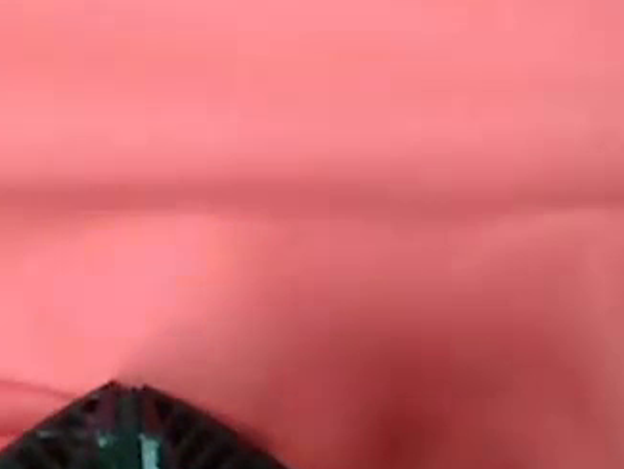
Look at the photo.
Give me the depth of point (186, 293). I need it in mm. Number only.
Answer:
121
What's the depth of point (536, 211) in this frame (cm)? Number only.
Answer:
11.9
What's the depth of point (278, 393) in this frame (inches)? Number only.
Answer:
4.9
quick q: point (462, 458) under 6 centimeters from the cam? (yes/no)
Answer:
No.
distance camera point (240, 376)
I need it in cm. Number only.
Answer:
12.5
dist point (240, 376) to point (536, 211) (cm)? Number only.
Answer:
4.6
